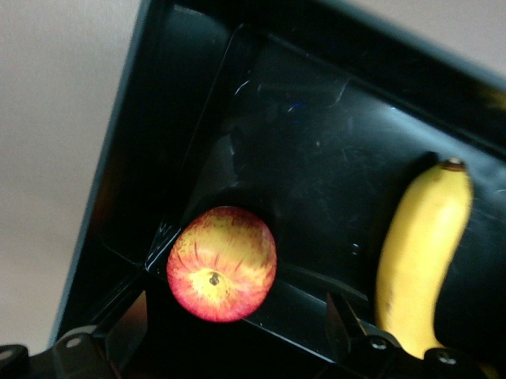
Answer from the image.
**Question:** do the fingertips overshoot the banana when the gripper goes 1.5 inches forward?
A: Yes
B: No
**Answer:** A

**Question:** Which way must the apple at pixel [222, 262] move to reach the banana, left or right?
A: left
B: right
**Answer:** B

